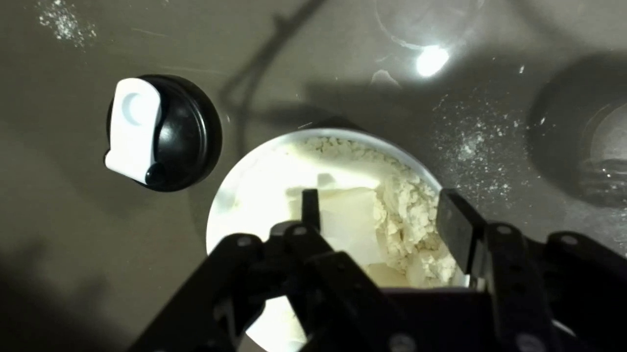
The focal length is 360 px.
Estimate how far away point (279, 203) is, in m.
0.247
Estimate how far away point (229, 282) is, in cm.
9.7
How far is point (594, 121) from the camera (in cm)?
22.9
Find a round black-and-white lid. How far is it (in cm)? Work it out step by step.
Location: (168, 132)
Opposite edges: (159, 191), (169, 76)
Size in pixels = √((169 − 159)² + (191 − 76)²) = 115 px
Real size ≈ 9.1 cm
Depth = focal length × real size ÷ size in pixels = 360 × 9.1 ÷ 115 = 28.5 cm
